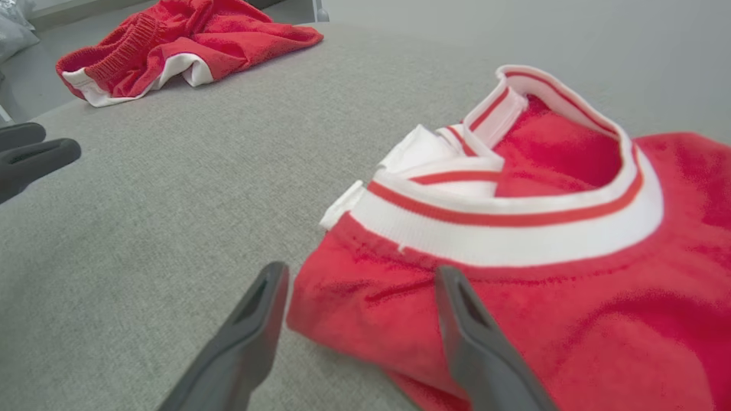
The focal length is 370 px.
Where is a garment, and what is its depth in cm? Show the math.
Location: (202, 30)
Opposite edges: (65, 84), (263, 13)
Span in pixels = sqrt((263 - 65)**2 + (84 - 13)**2) = 210 px
Physical span ~ 20.4 cm
Distance = focal length * physical span / span in pixels = 370 * 20.4 / 210 = 35.9 cm
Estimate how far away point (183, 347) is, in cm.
15.6
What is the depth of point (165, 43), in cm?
34.8
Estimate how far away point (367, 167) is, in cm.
22.0
